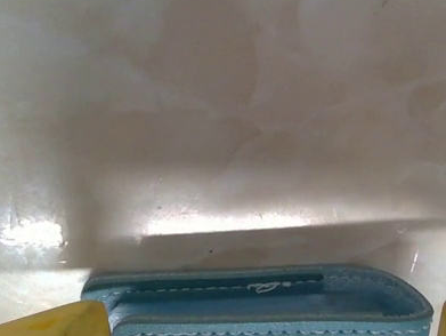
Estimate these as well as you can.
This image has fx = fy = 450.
does the camera sit more than 20 cm from pixel (260,107)
(Y/N)
N
distance from camera to pixel (286,263), in cm?
11.1 cm
Depth estimate for pixel (120,104), please. Answer in cm.
9.6 cm
What depth would a depth sensor at the camera report for pixel (46,260), in cm?
11.0 cm
Camera distance of pixel (166,49), in cm?
9.1 cm
Range to pixel (91,292), in cm?
11.0 cm
